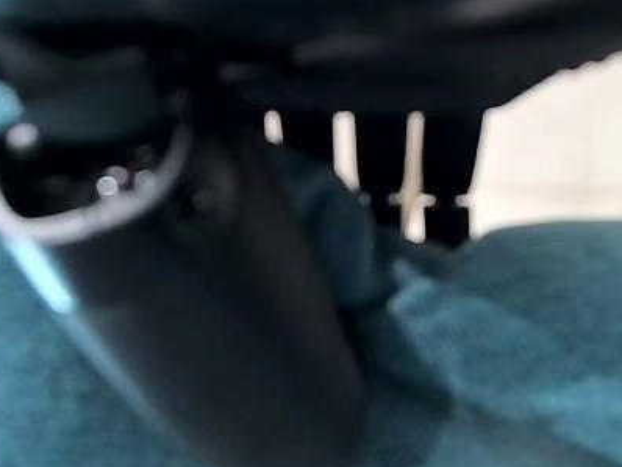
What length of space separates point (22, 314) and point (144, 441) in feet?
0.09

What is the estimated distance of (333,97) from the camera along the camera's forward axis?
69 mm

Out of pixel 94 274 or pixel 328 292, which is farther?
pixel 328 292

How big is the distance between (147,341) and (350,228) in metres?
0.04

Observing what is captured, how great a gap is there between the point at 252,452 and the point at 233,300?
0.03 meters

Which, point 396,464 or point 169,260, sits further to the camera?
point 396,464

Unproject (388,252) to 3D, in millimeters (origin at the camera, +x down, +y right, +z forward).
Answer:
(4, 16, 96)

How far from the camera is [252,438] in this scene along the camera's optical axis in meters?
0.08

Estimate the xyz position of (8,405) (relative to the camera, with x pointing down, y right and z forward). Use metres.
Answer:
(0.027, -0.047, 0.083)

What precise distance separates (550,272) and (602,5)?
56 mm

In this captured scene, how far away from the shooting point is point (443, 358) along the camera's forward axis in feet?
0.29

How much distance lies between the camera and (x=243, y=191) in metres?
0.07

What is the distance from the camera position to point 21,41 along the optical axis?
0.06 meters

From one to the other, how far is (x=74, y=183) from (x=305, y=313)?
0.04 m

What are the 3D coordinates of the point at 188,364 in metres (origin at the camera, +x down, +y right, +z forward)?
(0.019, -0.017, 0.071)

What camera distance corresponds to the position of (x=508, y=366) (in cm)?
8.8

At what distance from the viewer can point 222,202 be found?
6.4 centimetres

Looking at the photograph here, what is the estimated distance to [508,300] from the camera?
8.9 cm

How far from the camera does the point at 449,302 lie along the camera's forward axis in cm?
9.0
